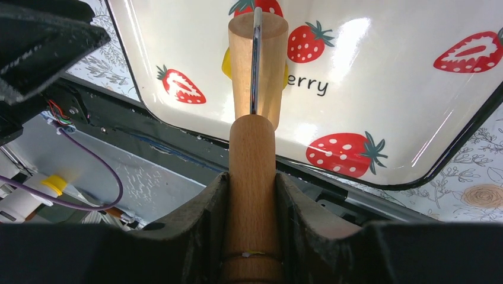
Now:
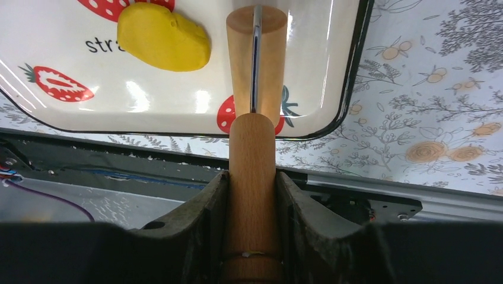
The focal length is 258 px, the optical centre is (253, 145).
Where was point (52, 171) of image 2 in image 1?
[104, 129]
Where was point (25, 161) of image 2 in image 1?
[85, 113]
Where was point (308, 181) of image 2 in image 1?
[347, 198]
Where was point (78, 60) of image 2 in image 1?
[172, 26]
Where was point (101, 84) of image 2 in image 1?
[184, 54]
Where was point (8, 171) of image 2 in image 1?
[65, 120]
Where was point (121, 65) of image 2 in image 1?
[209, 40]
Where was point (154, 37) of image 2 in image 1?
hidden
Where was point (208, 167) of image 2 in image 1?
hidden
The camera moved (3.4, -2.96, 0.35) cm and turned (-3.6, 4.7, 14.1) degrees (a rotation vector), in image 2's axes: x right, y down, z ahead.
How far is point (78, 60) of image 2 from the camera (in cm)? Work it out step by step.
In image 1: (172, 26)
Lens distortion: small
With the camera's turn undone = (172, 26) rotated by (3.6, -4.7, -14.1) degrees = (115, 29)
Shift in x = 115 - 78 = 37 px
Pixels from centre = 115 - 253 = -138 px
Depth = (focal length * move right - pixels from centre * move ahead) / shift = (258 * 3.4 - (-138) * 0.35) / 37 = (877.2 - (-48.3)) / 37 = 925.5 / 37 = 25.0 cm
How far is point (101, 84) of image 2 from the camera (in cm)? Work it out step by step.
In image 1: (184, 54)
Lens distortion: small
With the camera's turn undone = (184, 54) rotated by (3.6, -4.7, -14.1) degrees = (136, 56)
Shift in x = 136 - 101 = 35 px
Pixels from centre = 136 - 253 = -117 px
Depth = (focal length * move right - pixels from centre * move ahead) / shift = (258 * 3.4 - (-117) * 0.35) / 35 = (877.2 - (-40.95)) / 35 = 918.15 / 35 = 26.2 cm
